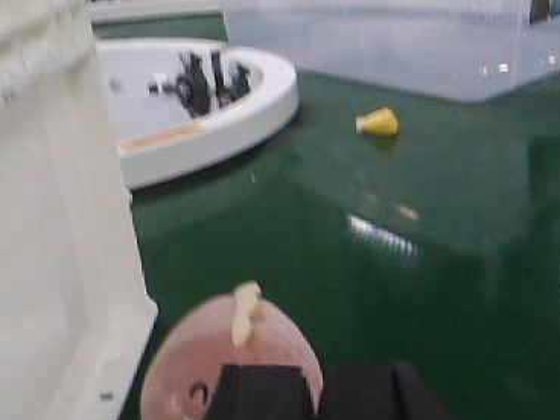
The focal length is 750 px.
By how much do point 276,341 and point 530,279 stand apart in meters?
0.206

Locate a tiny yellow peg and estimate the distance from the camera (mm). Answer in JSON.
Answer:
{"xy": [376, 120], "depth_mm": 799}

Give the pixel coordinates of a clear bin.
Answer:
(423, 0)

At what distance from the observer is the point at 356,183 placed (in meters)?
0.678

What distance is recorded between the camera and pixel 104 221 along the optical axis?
1.450 ft

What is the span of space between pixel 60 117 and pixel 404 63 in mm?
612

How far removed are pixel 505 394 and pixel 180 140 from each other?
0.442 metres

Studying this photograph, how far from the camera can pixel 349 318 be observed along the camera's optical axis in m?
0.470

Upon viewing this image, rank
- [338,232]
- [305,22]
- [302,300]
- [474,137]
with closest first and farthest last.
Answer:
[302,300] → [338,232] → [474,137] → [305,22]

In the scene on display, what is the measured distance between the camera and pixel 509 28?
33.17 inches

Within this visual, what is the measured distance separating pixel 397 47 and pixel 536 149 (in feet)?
0.961

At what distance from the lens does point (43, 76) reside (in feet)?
1.141

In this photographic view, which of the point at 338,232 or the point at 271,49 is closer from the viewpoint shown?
the point at 338,232

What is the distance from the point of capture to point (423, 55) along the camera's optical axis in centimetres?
89.7

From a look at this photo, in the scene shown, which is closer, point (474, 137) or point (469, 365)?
point (469, 365)

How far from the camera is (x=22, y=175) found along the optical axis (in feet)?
1.137

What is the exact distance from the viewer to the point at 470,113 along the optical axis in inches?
32.04

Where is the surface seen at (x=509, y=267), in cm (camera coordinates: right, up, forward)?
(15.3, -3.8, 50.0)

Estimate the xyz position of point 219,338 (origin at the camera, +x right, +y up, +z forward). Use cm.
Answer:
(-2.6, -5.8, 34.1)
